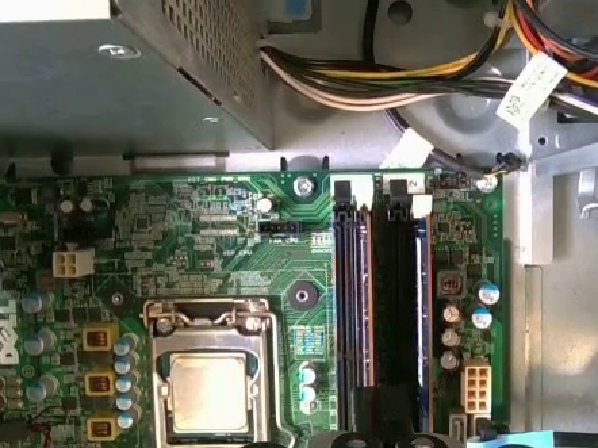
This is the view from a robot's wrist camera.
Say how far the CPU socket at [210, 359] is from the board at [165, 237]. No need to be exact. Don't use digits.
Five centimetres
